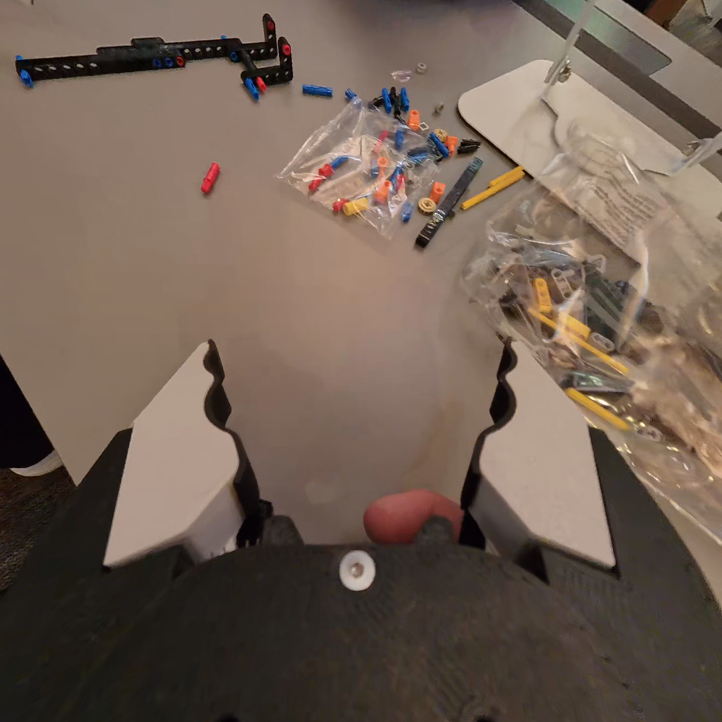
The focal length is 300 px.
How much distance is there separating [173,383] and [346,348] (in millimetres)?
91

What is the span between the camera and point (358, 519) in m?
0.14

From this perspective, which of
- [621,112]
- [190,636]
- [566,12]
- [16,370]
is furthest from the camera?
[566,12]

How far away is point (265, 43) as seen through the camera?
242 millimetres

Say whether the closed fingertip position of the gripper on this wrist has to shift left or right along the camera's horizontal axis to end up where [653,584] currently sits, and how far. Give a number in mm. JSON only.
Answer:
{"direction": "right", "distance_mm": 49}

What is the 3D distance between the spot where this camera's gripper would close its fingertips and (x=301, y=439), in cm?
6.1

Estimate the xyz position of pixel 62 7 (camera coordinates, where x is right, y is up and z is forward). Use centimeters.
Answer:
(-23.0, 27.3, 23.4)

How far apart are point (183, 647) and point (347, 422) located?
115 mm

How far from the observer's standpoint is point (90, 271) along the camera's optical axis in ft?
0.53

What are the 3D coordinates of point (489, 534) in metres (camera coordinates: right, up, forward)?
(0.030, -0.040, 0.070)

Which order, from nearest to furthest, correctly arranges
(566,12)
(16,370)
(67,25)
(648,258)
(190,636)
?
(190,636)
(16,370)
(648,258)
(67,25)
(566,12)

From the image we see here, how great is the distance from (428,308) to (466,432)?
0.08m

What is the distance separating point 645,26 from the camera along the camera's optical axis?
391 mm

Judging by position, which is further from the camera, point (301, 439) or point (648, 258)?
point (648, 258)

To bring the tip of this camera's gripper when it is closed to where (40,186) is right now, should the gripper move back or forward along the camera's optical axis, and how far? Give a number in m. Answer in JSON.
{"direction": "forward", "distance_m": 0.023}

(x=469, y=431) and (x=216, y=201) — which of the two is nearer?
(x=469, y=431)

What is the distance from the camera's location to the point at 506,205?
0.736 feet

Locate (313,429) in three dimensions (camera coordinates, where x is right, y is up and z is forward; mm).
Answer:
(-24, -34, 151)

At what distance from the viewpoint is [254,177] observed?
204 mm

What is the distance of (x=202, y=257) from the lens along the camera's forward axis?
6.93 inches

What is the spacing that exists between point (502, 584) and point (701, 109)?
1.812ft

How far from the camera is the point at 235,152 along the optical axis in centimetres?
20.9

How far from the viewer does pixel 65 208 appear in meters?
0.17

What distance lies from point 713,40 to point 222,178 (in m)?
3.99

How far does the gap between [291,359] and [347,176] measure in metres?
0.14

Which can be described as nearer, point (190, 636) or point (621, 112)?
point (190, 636)

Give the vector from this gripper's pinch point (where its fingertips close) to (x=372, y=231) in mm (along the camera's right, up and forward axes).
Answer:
(7, 72, 51)
